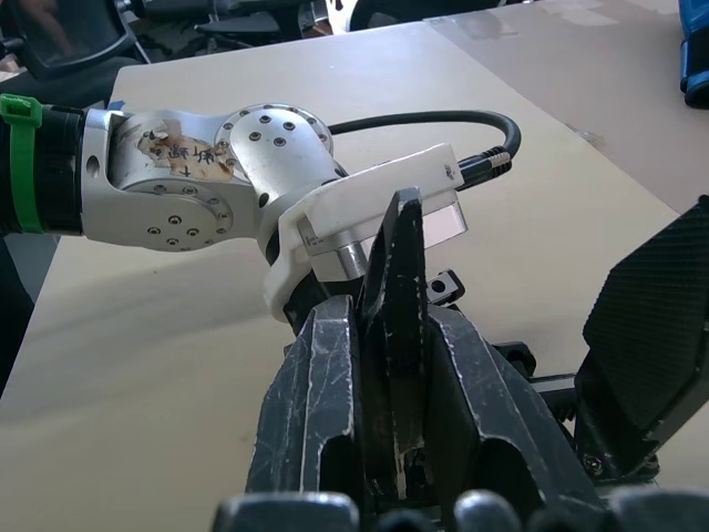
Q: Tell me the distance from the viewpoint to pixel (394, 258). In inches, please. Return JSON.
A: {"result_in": 2.9}
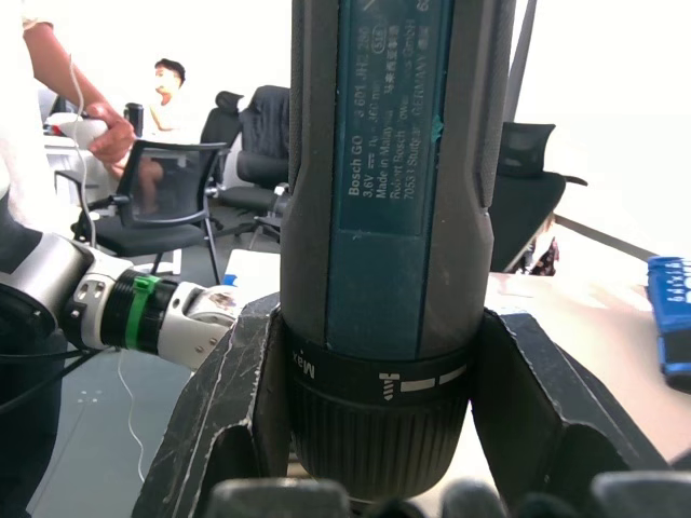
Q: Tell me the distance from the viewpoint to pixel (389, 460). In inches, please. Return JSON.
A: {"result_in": 3.1}
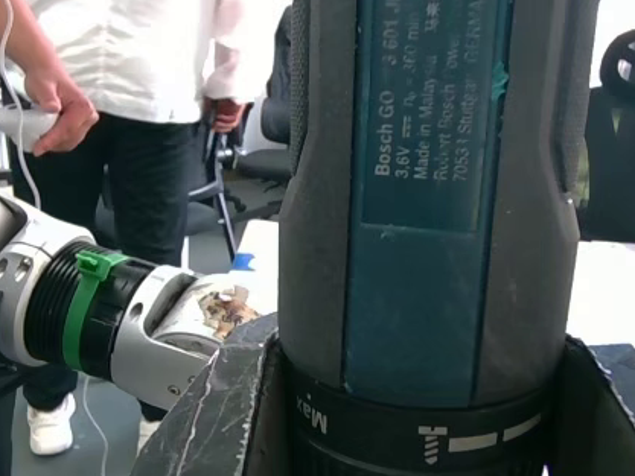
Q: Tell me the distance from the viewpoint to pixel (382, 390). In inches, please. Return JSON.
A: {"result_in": 2.7}
